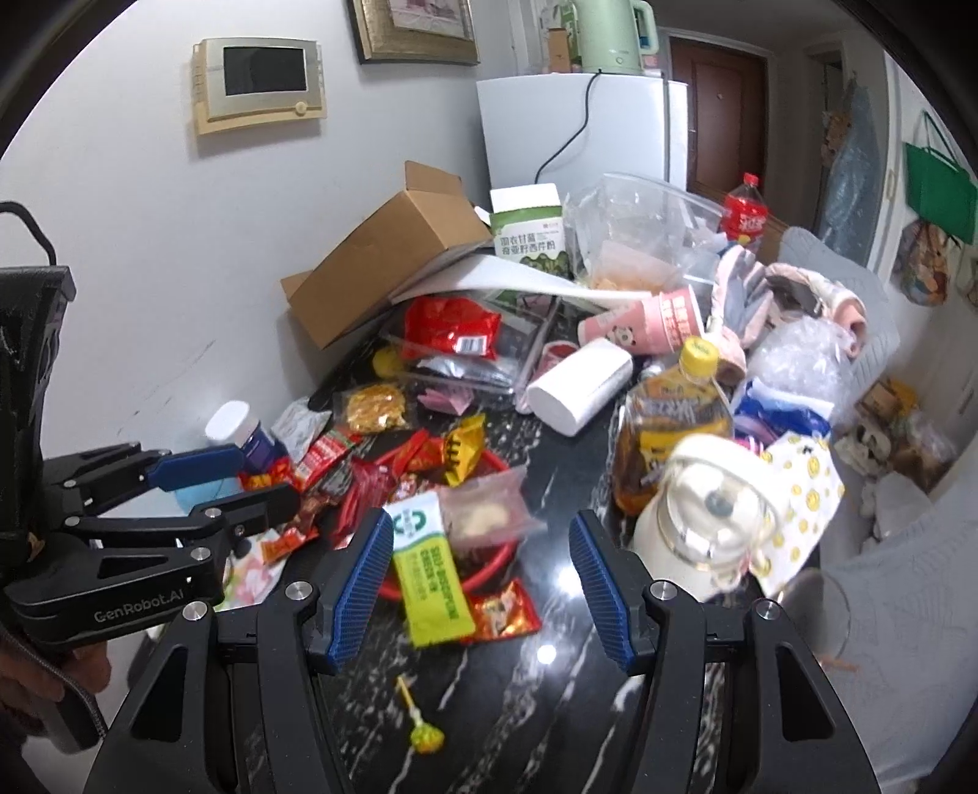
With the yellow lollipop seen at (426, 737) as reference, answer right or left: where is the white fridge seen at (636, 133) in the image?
Right.
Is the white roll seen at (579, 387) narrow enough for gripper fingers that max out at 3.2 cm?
Nope.
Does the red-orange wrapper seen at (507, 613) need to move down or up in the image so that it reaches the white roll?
Up.
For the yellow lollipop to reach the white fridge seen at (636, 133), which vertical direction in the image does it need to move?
Up.
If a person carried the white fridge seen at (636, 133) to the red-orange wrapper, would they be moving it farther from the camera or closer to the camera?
Closer.
